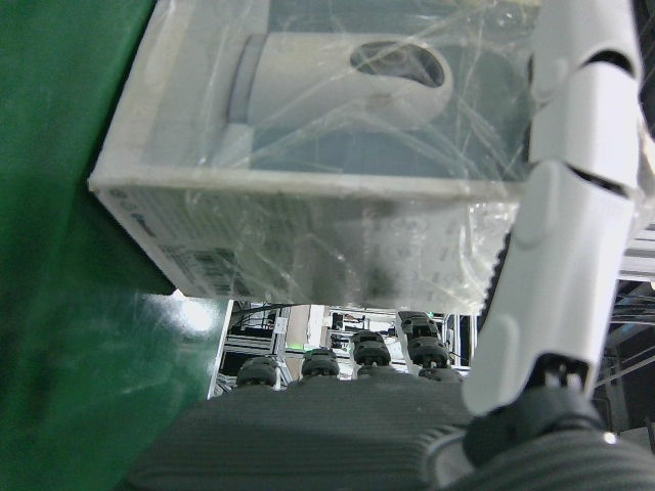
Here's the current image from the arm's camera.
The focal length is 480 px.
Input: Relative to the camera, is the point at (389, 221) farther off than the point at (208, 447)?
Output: yes
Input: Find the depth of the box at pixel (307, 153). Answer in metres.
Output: roughly 0.112 m
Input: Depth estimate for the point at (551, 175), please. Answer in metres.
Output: roughly 0.078 m
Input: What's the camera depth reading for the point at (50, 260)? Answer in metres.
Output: roughly 0.112 m
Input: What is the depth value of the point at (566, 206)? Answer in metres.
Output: roughly 0.075 m
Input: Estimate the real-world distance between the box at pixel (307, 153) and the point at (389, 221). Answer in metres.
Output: roughly 0.026 m
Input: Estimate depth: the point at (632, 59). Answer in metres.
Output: roughly 0.079 m
